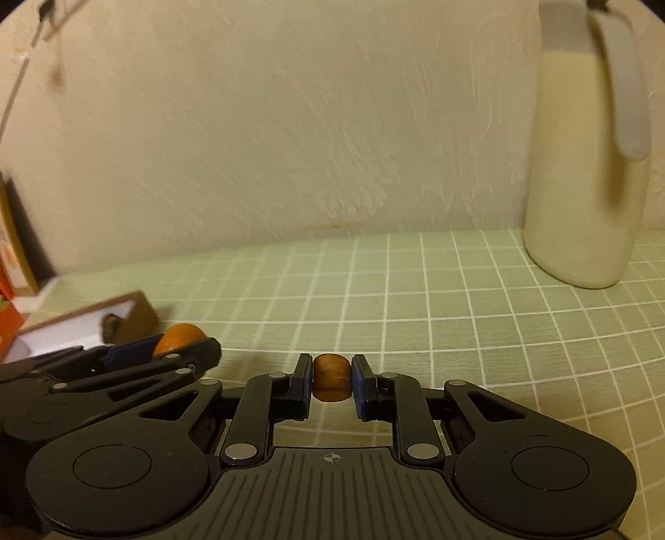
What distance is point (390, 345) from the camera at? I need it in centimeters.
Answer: About 23.6 cm.
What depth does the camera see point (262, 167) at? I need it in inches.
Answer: About 14.0 in from the camera.
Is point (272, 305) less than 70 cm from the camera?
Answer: Yes.
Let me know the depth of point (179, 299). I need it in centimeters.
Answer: About 34.4 cm.
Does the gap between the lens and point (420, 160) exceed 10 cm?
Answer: Yes.
